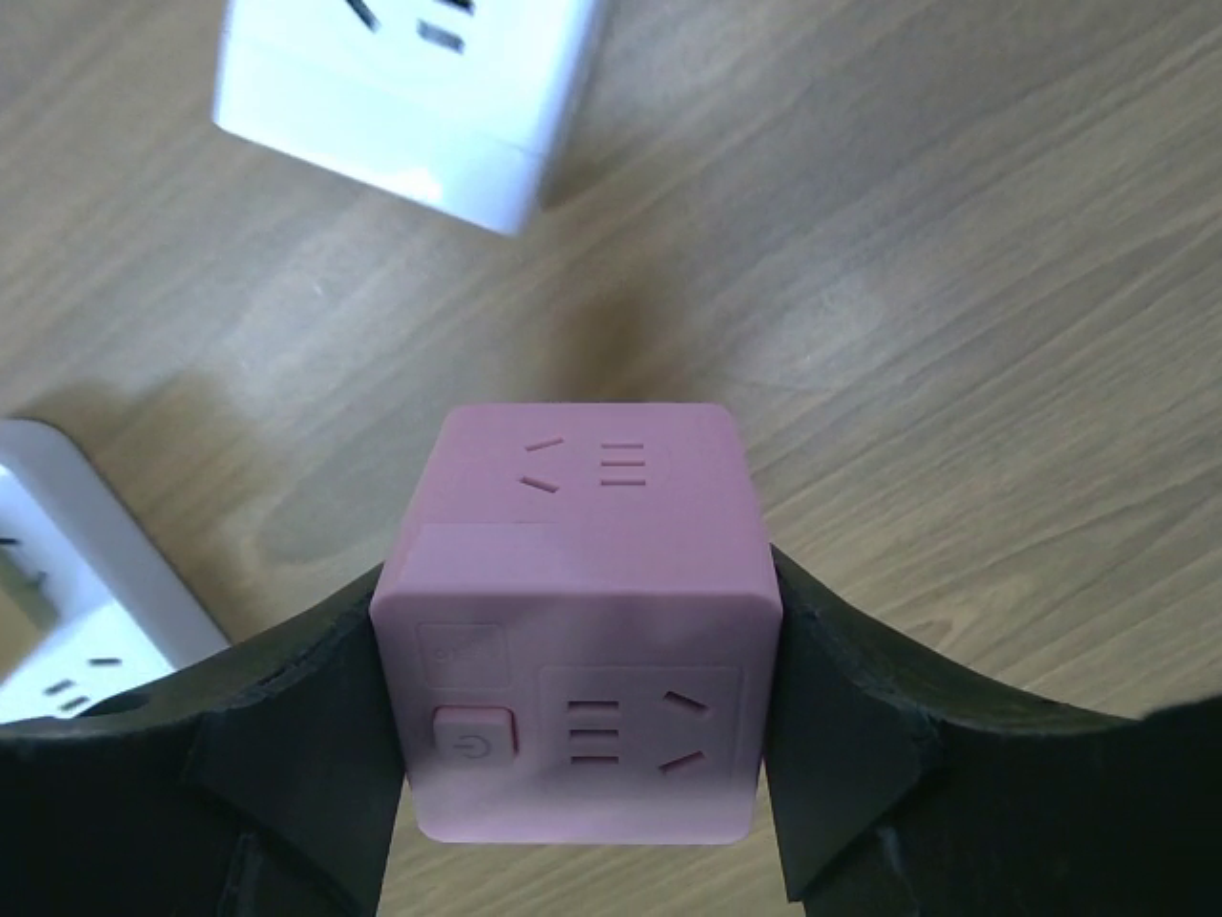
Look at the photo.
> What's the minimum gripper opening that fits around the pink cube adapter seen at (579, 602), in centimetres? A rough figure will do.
5 centimetres
